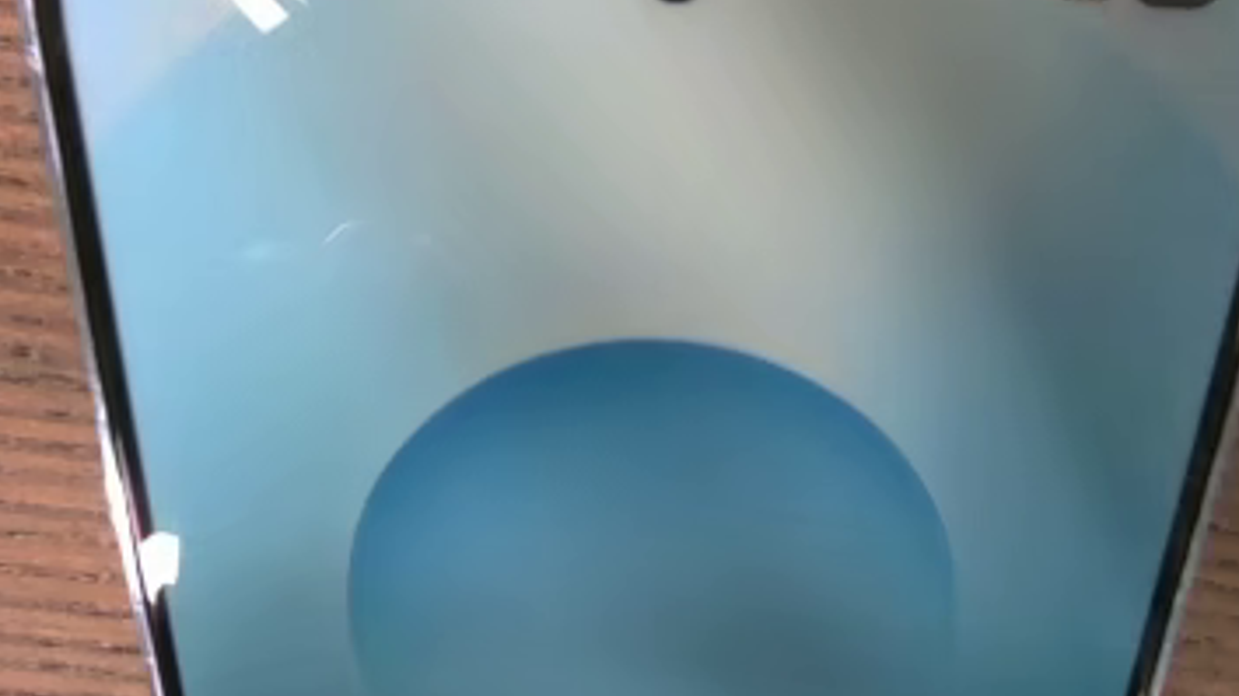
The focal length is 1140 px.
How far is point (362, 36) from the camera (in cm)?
6.0
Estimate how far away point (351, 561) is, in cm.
7.3
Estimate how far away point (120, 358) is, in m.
0.067
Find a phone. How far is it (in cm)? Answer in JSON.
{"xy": [680, 197], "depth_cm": 6.3}
